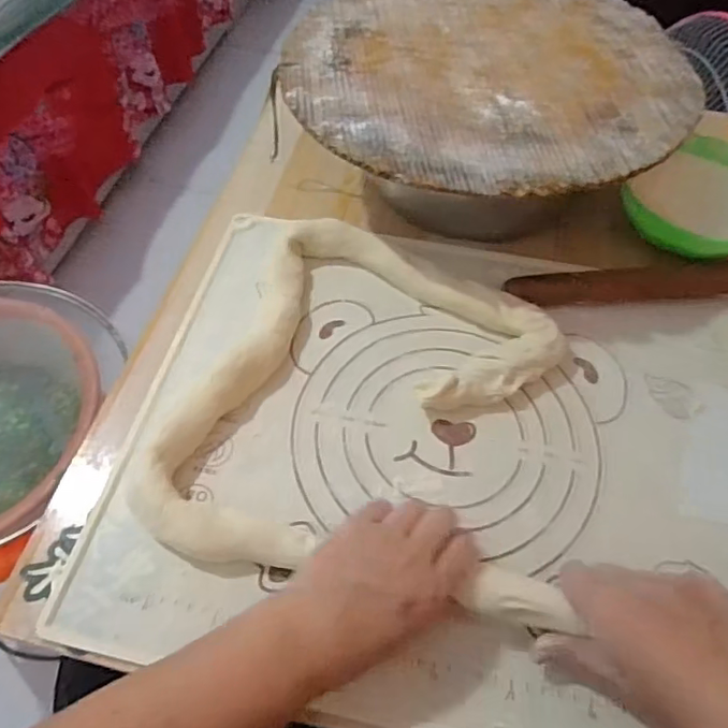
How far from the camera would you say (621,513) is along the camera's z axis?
44.4cm

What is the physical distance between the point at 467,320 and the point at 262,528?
245 millimetres

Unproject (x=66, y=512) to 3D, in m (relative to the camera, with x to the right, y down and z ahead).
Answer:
(-0.216, 0.108, 0.438)

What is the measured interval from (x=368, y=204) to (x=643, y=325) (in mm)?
286

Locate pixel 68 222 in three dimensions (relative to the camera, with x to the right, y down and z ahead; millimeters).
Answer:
(-612, -292, 1232)

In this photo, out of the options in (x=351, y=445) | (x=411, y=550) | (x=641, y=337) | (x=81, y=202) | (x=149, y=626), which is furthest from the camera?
(x=81, y=202)

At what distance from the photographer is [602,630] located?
345mm

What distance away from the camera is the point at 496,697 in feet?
1.24

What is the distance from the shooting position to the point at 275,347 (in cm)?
48.9

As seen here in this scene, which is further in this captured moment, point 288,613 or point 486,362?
point 486,362

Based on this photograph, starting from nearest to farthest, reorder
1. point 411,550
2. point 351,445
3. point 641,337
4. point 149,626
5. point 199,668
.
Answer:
1. point 199,668
2. point 411,550
3. point 149,626
4. point 351,445
5. point 641,337

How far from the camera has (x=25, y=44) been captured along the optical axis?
0.98 m

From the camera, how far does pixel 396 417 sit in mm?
480

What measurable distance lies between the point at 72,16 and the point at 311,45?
79.7 centimetres

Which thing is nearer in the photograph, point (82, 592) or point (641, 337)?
point (82, 592)

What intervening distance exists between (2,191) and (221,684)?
977 mm

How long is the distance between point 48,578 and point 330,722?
0.21m

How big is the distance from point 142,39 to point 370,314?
1100 mm

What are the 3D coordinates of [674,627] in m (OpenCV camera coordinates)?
(0.161, 0.136, 0.321)

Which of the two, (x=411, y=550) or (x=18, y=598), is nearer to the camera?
(x=411, y=550)

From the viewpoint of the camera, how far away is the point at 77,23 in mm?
1099

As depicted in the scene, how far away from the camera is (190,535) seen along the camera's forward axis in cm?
40.6

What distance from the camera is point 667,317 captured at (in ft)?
1.78
